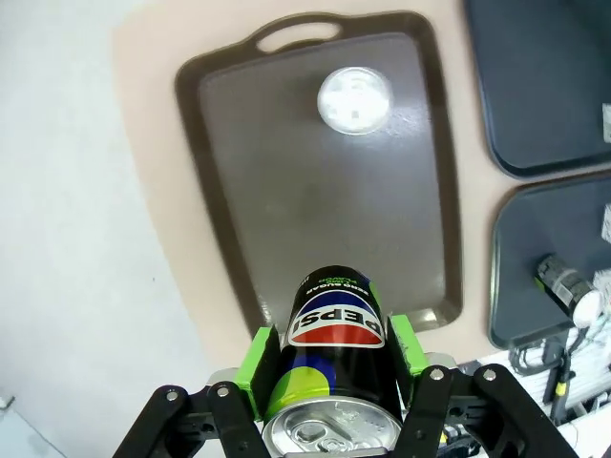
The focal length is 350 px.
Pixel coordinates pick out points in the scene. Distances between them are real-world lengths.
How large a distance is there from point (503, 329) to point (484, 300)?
0.07 m

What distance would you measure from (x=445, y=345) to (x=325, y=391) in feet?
1.41

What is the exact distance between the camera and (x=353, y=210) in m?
0.40

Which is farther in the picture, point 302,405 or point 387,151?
point 387,151

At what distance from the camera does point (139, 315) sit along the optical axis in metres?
0.51

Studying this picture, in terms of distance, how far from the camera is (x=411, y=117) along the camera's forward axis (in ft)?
1.18

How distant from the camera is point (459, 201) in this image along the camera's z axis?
37.9 centimetres

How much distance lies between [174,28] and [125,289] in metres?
0.38

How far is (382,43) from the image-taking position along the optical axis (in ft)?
1.08

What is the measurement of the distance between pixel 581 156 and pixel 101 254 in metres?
0.70

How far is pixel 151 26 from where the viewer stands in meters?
0.33

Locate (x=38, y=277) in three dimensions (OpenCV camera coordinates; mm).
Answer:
(-486, 79, 495)

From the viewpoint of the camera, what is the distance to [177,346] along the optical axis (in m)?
0.53

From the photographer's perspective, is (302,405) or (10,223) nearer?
(302,405)

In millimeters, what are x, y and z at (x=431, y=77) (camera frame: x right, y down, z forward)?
(139, -172, 338)

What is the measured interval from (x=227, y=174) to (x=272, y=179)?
0.05m

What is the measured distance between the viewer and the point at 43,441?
101.3 centimetres

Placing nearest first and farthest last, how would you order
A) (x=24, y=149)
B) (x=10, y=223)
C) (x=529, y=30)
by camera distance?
(x=529, y=30) → (x=24, y=149) → (x=10, y=223)

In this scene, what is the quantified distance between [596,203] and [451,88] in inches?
11.27

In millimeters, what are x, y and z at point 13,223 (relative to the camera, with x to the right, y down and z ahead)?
(-510, -18, 451)

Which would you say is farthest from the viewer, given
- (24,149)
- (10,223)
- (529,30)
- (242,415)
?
(10,223)

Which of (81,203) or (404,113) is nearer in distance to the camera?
(404,113)

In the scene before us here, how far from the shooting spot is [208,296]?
0.46 meters
